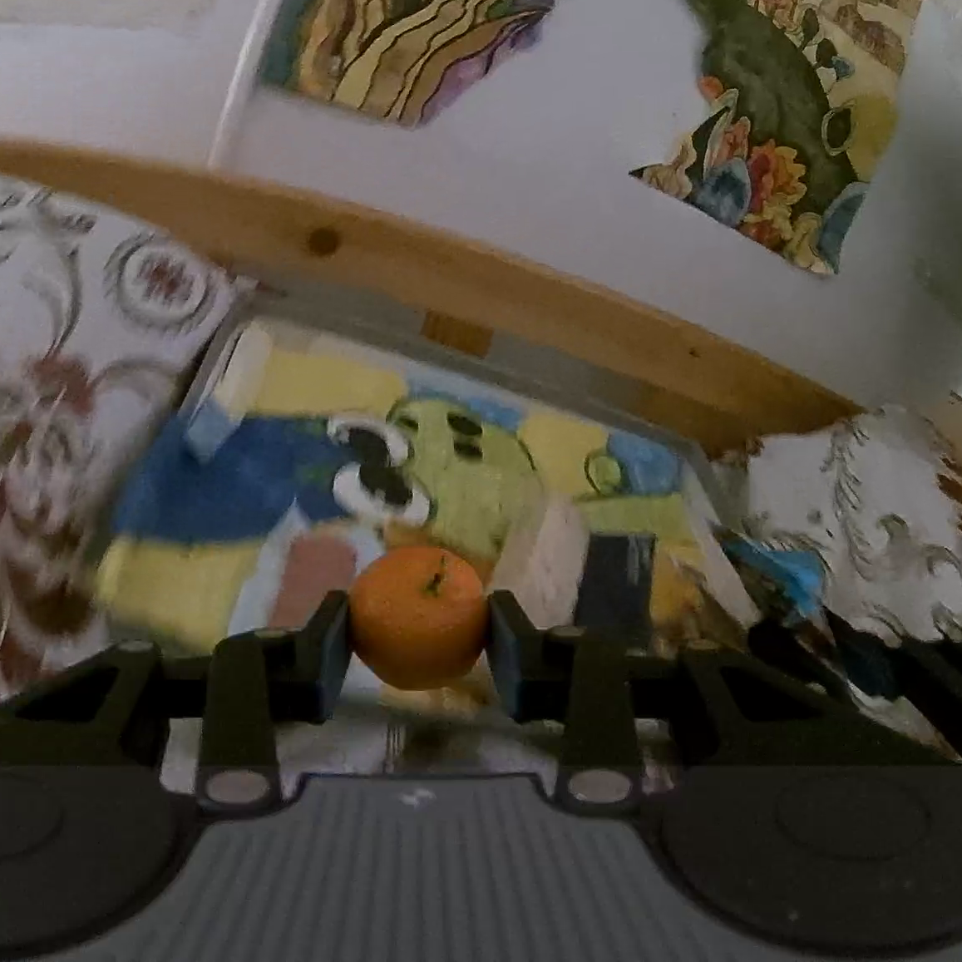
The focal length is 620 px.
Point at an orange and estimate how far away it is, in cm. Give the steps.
Position in the image: (416, 603)
Edge pixels: (418, 546), (418, 689)
Apparent size = 689 - 546 = 143 px
Actual size ≈ 3.5 cm
Distance from the camera = focal length · actual size / apparent size = 620 · 3.5 / 143 = 15.2 cm
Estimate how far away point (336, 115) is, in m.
0.40
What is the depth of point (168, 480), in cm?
25.4
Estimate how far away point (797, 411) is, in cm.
47.1
